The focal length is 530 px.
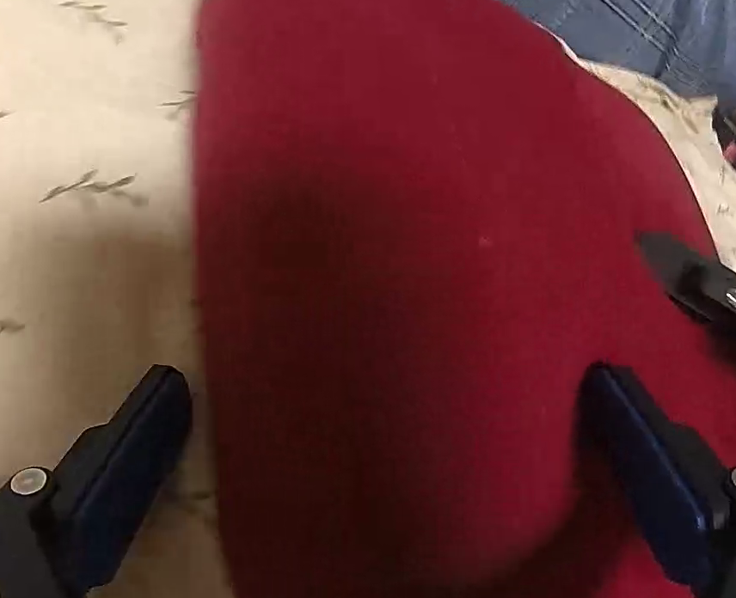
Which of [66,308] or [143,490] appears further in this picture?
[66,308]

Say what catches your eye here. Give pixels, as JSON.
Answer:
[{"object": "red cloth", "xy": [426, 239]}]

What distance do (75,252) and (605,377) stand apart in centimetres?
13.9

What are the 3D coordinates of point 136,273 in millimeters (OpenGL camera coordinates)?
(-62, 5, -134)

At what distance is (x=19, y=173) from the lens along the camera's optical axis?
12.7 cm

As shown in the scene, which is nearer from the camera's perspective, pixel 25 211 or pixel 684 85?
pixel 25 211

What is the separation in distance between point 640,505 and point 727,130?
0.61 metres

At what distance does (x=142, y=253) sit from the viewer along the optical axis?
5.41 inches

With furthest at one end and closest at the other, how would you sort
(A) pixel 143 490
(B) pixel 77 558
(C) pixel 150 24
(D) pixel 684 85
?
(D) pixel 684 85, (C) pixel 150 24, (A) pixel 143 490, (B) pixel 77 558

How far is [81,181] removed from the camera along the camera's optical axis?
0.14 meters

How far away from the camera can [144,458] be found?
0.10 m

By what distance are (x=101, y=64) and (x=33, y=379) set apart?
9.8cm

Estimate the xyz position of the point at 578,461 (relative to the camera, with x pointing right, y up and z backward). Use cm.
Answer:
(5.0, -4.1, -11.8)

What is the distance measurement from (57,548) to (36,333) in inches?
2.59

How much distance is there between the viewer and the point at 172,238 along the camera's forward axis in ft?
0.47

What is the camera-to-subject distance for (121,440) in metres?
0.09

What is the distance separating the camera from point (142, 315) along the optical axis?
131 millimetres

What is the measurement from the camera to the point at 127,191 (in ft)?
0.46
